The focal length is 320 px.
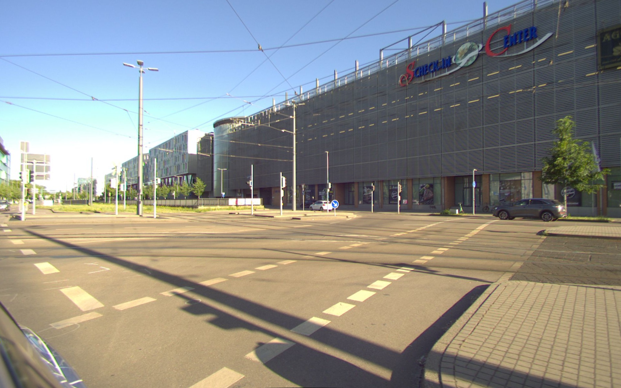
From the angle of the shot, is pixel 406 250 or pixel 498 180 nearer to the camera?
pixel 406 250

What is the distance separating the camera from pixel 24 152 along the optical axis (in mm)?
26780

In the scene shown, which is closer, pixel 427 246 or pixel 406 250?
pixel 406 250

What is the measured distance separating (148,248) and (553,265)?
1055cm

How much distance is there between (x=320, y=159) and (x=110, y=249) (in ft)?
180

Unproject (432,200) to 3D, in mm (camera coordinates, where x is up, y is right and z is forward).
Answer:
(-1008, 17754, 45213)

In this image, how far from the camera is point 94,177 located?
62.1m

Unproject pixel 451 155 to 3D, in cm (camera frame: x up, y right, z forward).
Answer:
(485, 1916, 4253)

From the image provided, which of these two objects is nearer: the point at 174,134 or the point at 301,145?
the point at 174,134

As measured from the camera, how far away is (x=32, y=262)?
7.52 metres

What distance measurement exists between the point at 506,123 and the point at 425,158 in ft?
34.8

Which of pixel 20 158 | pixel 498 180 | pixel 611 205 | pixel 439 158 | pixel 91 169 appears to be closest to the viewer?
pixel 20 158

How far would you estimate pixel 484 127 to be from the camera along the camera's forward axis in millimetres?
39389

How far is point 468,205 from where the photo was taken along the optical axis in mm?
43251

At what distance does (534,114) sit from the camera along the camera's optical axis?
3533cm

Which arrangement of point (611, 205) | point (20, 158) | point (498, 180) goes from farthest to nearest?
1. point (498, 180)
2. point (611, 205)
3. point (20, 158)

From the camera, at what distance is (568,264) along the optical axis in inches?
279

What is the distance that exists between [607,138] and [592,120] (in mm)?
2111

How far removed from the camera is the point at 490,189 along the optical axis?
3919 cm

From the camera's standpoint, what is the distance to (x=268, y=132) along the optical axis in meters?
79.9

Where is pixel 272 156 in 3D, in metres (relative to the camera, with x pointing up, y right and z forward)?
(8.58, -7.97, 77.11)

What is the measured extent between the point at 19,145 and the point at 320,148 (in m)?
45.5

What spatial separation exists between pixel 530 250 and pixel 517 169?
32677mm
